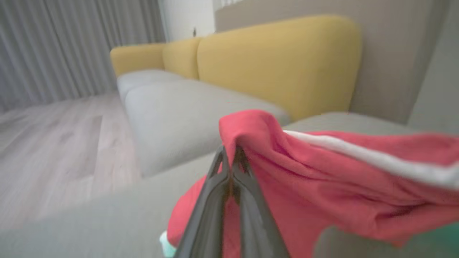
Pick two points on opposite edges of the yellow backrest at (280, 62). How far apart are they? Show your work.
Physical size ≈ 41.3 cm
Endpoints: (274, 23), (289, 113)
Size in pixels = √((289 − 274)² + (113 − 23)²) = 91 px
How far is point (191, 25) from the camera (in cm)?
208.2
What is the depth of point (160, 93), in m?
1.000
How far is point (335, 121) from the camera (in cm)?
54.1
